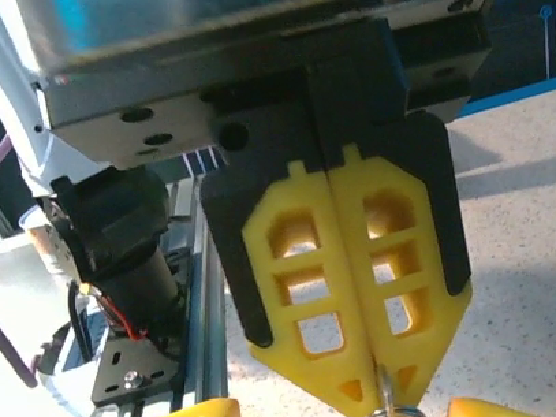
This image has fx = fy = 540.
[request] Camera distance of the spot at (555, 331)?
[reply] Close to 33.7 cm.
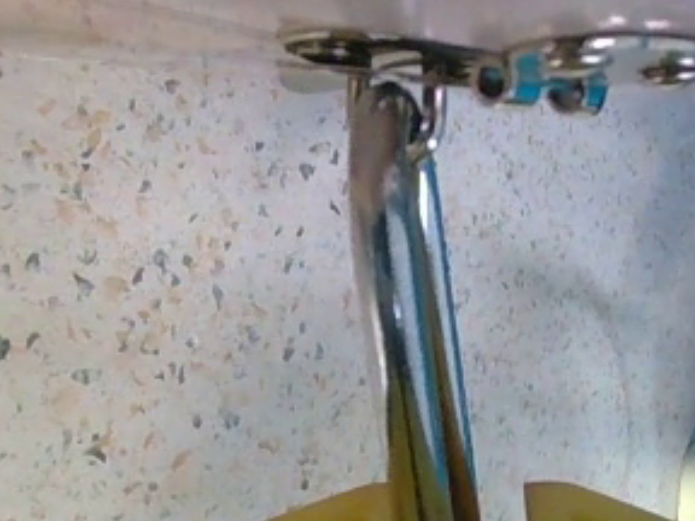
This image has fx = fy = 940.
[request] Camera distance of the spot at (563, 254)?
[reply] Close to 29.8 cm.
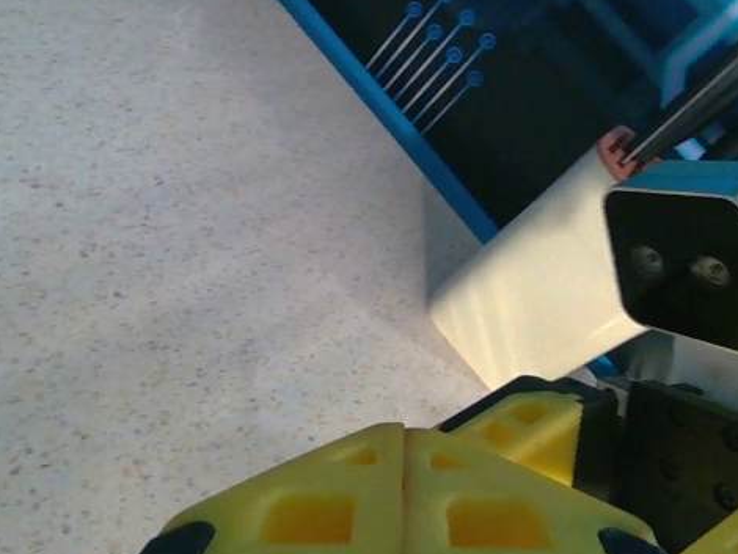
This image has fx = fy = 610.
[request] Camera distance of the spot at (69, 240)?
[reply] Close to 36.5 cm.
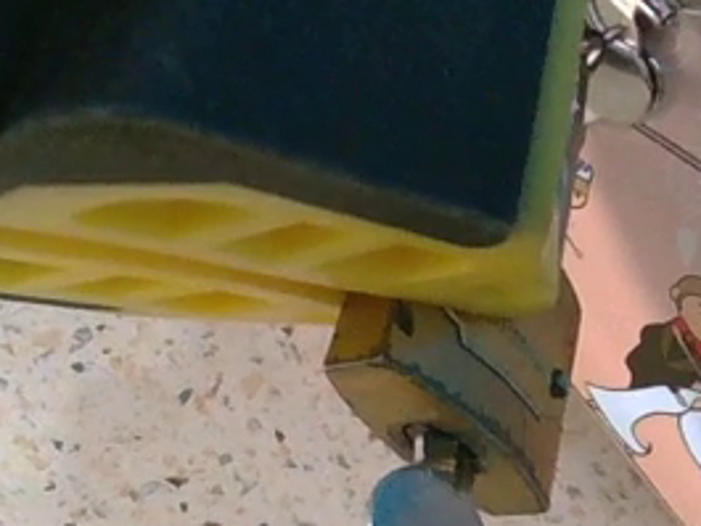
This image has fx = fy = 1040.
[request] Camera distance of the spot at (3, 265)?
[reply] Close to 7.8 cm.
